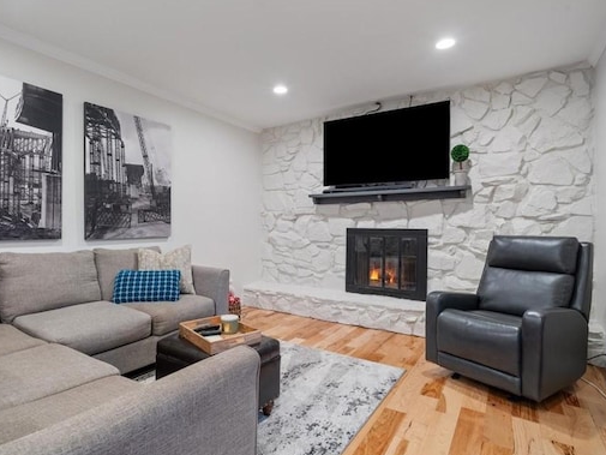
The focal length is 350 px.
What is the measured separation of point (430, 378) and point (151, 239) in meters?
2.68

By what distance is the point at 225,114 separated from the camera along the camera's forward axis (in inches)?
166

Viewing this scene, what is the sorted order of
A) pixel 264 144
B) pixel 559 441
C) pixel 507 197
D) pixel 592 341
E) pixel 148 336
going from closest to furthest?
1. pixel 559 441
2. pixel 148 336
3. pixel 592 341
4. pixel 507 197
5. pixel 264 144

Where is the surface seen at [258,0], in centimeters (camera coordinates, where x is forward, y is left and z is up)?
(212, 28, 137)

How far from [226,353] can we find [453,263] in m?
3.16

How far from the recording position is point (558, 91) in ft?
10.7

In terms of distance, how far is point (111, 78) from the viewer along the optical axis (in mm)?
3000

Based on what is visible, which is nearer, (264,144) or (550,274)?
(550,274)

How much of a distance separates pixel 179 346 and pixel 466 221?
2956 millimetres

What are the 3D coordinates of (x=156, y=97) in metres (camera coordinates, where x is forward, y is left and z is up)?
(3.43, 1.48, 1.30)

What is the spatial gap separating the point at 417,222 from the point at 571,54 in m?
1.83

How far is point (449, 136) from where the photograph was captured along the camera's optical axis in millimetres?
3659

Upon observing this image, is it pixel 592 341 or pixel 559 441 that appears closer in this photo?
pixel 559 441

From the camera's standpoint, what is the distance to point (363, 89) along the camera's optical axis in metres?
3.63

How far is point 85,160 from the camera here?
2.79m

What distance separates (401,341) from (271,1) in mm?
2915

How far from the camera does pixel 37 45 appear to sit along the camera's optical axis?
8.08 ft

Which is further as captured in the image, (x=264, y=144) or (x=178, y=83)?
(x=264, y=144)

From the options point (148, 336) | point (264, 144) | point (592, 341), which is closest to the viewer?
point (148, 336)

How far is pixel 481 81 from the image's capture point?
11.4ft

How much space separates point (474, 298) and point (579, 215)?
1265 mm

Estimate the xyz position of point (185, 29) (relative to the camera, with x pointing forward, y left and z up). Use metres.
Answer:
(2.39, 0.82, 1.37)

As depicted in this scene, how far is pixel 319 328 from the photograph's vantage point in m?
3.69
